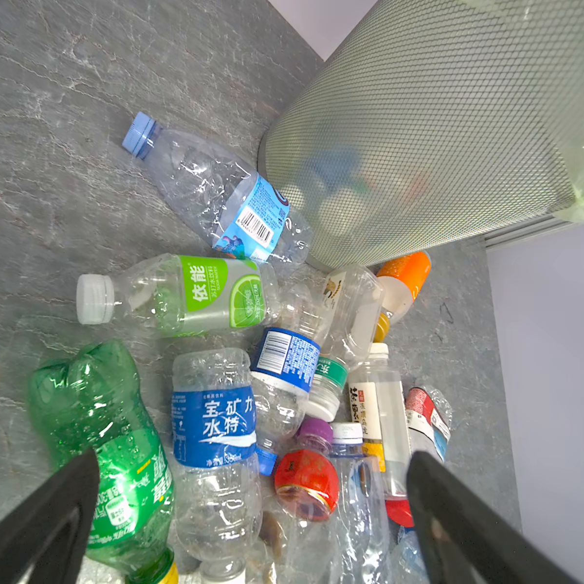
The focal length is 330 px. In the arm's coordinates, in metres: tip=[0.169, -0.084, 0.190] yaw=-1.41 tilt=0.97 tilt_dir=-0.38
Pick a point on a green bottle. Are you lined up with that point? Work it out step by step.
Green bottle: pixel (83, 400)
Where the gripper would land if it went straight down: (110, 441)
Error right in the picture ≈ -0.018 m
Error up in the picture ≈ 0.021 m
Picture right, in the arm's axes = (cos(yaw), sin(yaw)) = (cos(-1.41), sin(-1.41)) = (0.160, -0.987)
Picture up, in the arm's axes = (-sin(yaw), cos(yaw)) = (0.987, 0.160)
Move = error right · picture right + error up · picture up = -0.018 · (0.160, -0.987) + 0.021 · (0.987, 0.160) = (0.018, 0.021) m
Goal = tip + move = (0.169, -0.084) + (0.018, 0.021) = (0.187, -0.063) m
Distance to move = √(0.018² + 0.021²) = 0.028 m
Lined up (within 0.02 m)? 0.028 ≥ 0.02, so no
